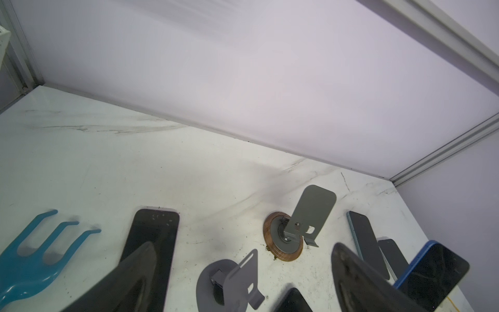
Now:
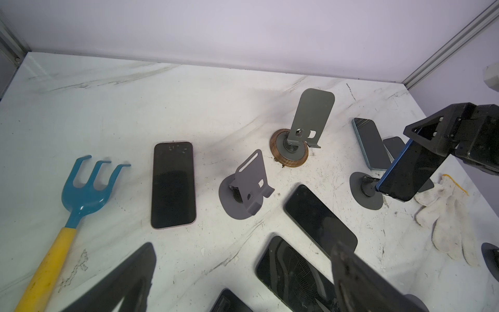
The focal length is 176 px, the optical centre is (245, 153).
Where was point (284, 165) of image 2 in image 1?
[276, 257]
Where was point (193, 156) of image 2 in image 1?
[177, 230]
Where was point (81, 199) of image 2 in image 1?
[18, 275]
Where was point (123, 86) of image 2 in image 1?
[124, 137]
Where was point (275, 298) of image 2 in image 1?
out of view
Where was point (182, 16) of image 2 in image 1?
[200, 88]
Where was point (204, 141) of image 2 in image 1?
[194, 213]
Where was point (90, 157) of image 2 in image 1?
[56, 212]
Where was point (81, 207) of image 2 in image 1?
[9, 289]
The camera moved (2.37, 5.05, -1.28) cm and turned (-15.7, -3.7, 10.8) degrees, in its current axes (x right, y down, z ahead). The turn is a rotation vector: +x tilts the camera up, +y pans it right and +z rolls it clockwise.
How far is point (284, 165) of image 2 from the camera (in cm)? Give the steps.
In image 1: (276, 257)
Lens distortion: small, but non-square pixels can throw off triangulation
Depth ≈ 38.8 cm
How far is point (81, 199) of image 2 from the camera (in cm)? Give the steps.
In image 1: (18, 275)
Lens distortion: small, but non-square pixels can throw off triangulation
Depth ≈ 26.1 cm
